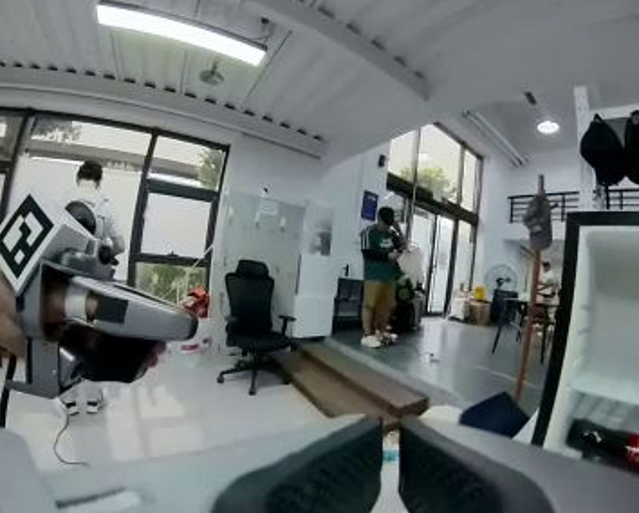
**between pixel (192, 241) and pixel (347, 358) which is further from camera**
pixel (192, 241)

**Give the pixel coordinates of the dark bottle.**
(614, 447)

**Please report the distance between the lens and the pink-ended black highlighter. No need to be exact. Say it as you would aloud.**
not visible

